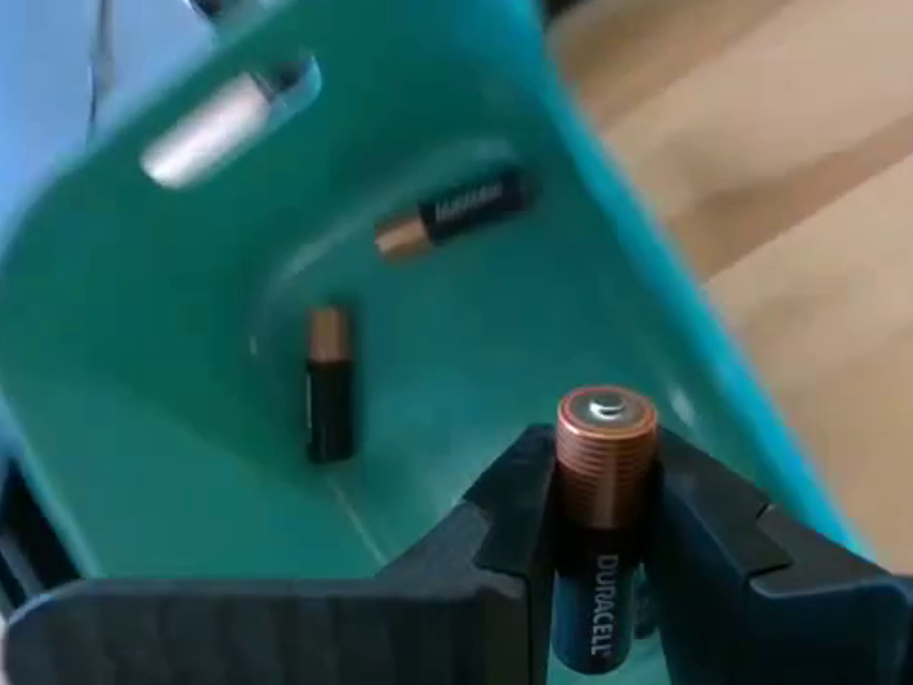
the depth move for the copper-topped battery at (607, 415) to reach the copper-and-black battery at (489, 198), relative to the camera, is farther
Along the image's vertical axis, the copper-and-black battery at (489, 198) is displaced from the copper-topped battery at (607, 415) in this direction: up.
